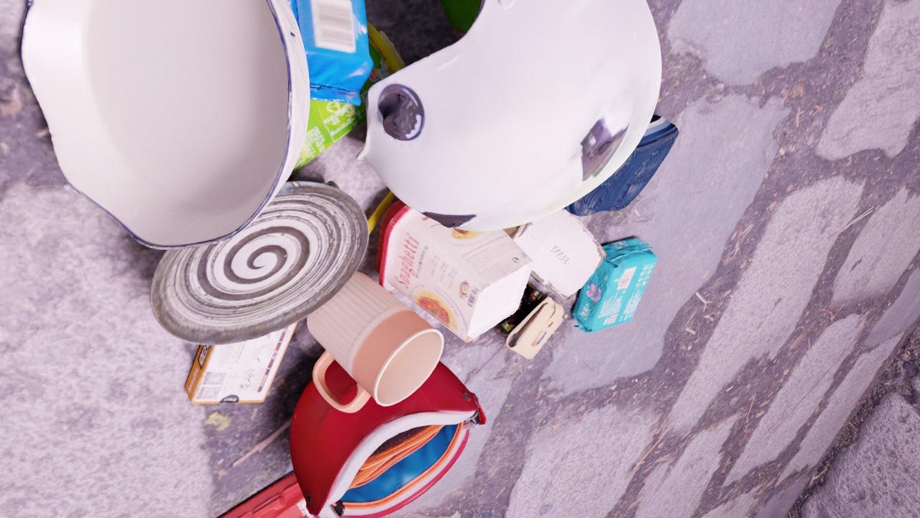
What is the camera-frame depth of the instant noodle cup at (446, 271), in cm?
64.2
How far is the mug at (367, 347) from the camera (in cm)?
61.7
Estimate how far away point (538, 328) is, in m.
0.86
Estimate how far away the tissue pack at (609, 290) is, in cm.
92.2
